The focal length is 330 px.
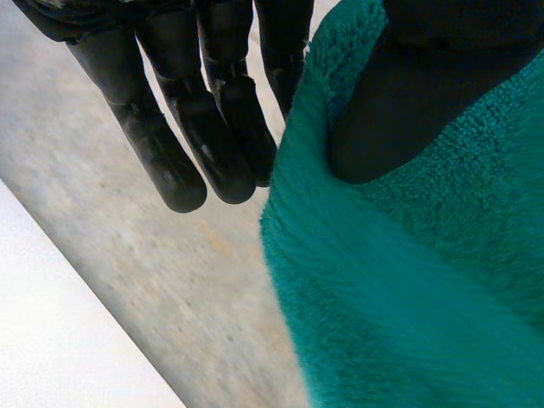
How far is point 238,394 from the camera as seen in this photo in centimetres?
51.8

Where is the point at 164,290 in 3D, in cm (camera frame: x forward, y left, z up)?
(58.4, 19.0, -14.7)

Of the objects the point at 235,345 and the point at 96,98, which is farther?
the point at 96,98

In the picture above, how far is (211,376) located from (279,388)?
0.11 metres

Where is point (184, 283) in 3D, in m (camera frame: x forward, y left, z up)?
(0.573, 0.151, -0.132)

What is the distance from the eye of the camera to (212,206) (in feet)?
1.94

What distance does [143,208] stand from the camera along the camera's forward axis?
620 millimetres

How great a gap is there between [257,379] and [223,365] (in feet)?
0.19

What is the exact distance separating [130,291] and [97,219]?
0.16 m

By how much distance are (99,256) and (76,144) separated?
0.787 ft

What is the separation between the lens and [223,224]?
22.80 inches

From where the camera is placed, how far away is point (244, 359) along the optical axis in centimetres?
52.7

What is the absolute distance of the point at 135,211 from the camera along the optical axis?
0.62 meters

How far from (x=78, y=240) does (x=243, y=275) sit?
13.57 inches

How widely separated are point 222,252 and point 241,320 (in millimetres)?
118

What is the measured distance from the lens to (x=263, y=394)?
0.51 m

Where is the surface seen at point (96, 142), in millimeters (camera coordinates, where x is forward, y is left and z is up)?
(667, 355, 130)

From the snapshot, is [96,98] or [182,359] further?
[96,98]

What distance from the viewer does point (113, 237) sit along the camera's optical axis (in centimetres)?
62.6

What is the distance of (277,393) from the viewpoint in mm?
507

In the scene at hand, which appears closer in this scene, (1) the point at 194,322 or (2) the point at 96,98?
(1) the point at 194,322
